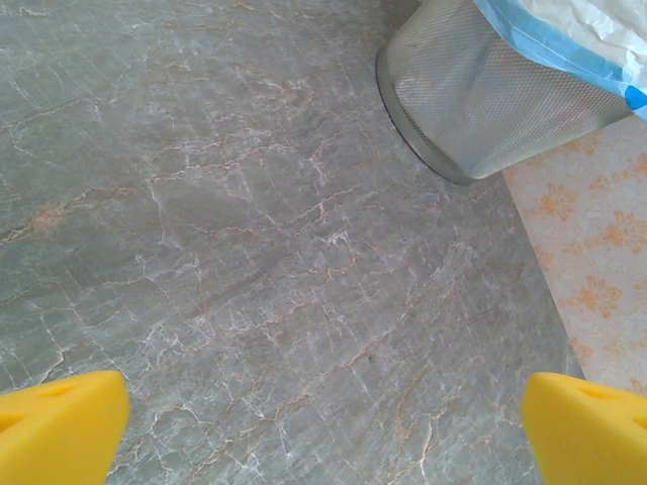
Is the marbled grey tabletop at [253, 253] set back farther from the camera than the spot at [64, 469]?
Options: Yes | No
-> Yes
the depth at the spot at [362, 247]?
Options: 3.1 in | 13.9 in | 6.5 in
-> 13.9 in
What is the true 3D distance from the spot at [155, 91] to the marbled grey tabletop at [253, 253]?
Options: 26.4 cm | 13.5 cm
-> 13.5 cm
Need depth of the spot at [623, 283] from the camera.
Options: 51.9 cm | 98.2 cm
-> 51.9 cm
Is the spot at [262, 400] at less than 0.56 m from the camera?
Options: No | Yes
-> Yes
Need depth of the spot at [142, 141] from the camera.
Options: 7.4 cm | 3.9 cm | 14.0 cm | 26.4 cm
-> 26.4 cm
